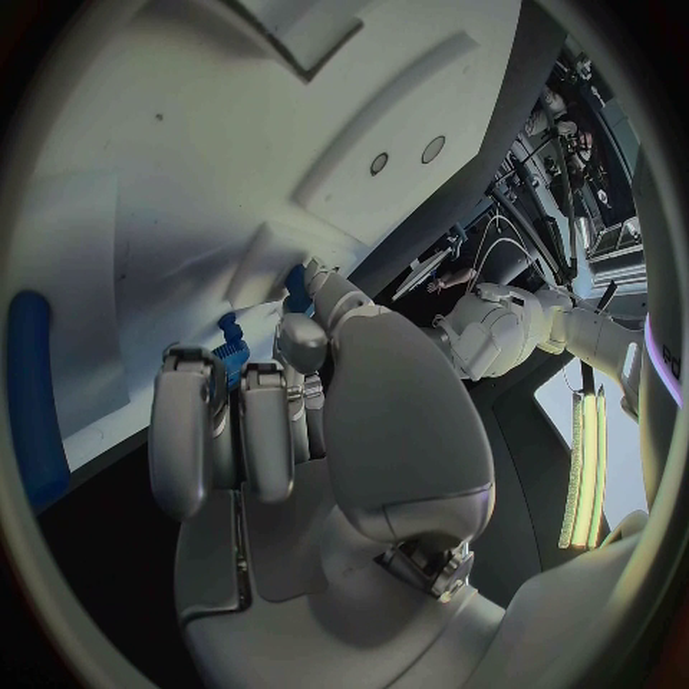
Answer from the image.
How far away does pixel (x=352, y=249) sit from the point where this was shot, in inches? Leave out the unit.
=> 6.8
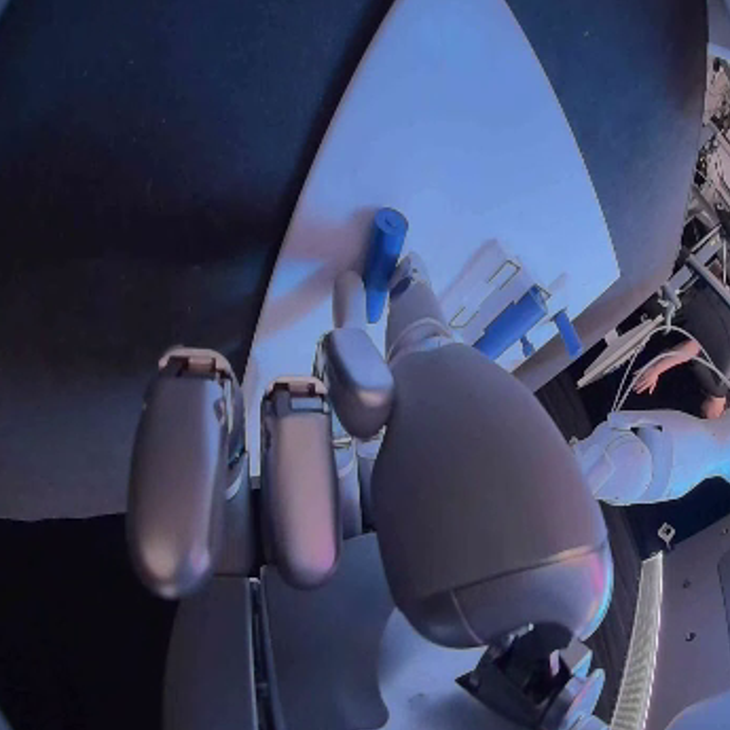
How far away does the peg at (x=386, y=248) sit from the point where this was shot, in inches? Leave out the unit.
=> 4.4
